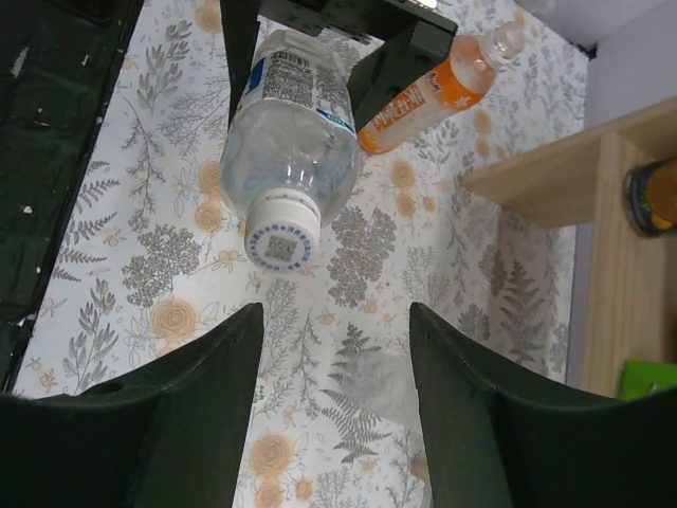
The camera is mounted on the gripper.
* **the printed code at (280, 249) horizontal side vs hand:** Left.
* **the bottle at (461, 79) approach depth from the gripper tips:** 0.268 m.
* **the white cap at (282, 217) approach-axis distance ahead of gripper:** 0.028 m.
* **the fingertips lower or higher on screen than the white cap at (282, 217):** Lower.
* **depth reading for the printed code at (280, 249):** 0.160 m.
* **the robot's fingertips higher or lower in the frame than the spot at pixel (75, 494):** Higher.
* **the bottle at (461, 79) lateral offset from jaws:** 0.106 m to the right.
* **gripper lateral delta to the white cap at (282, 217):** 0.019 m to the left.
